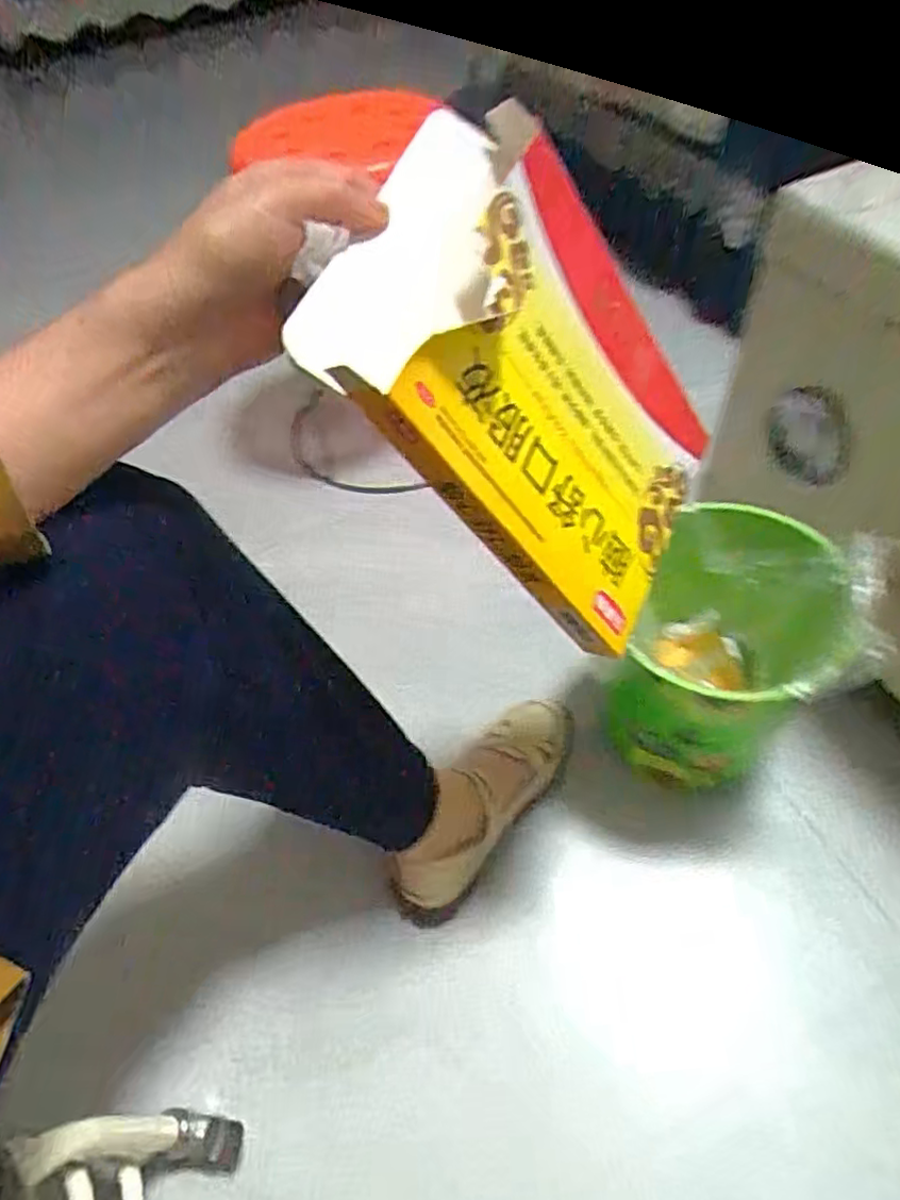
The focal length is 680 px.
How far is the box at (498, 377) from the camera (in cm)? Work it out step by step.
Edges: (441, 109), (618, 654)
Physical size: about 32.3 cm
Apparent size = sqrt((618 - 441)^2 + (654 - 109)^2) = 573 px
Distance = focal length * physical size / apparent size = 680 * 32.3 / 573 = 38.3 cm
